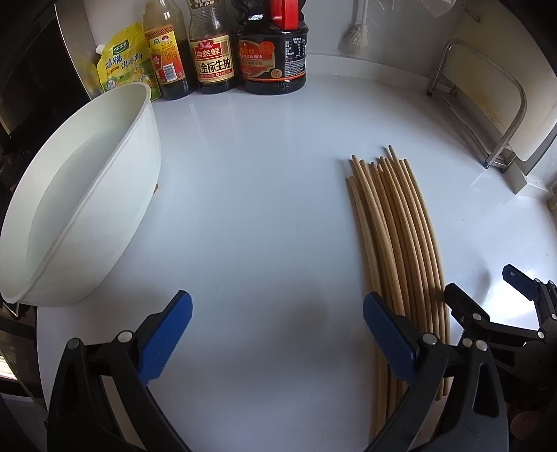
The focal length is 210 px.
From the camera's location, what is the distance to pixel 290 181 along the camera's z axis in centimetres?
18.6

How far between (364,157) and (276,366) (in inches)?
8.16

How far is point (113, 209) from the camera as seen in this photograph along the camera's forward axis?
0.379ft

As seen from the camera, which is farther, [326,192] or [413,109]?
[413,109]

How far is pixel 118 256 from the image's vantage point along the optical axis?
5.66 inches

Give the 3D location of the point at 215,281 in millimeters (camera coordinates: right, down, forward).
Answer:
(-45, 35, 147)

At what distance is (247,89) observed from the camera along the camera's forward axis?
0.263 metres

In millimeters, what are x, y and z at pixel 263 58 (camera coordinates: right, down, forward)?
(-18, -224, 206)

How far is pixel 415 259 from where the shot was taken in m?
0.140

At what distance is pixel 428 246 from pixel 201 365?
0.664ft

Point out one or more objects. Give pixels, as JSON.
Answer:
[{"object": "white basin", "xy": [83, 201]}, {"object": "yellow seasoning pouch", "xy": [125, 63]}, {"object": "brush", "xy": [355, 38]}]

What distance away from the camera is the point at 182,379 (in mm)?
114

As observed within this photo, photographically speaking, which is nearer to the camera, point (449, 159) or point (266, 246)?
point (266, 246)

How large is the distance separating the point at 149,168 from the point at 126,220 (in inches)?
1.97

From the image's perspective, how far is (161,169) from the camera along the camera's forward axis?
20.0cm

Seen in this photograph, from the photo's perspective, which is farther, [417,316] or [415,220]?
[415,220]

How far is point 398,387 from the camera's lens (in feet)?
0.343

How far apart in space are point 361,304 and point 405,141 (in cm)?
21.2
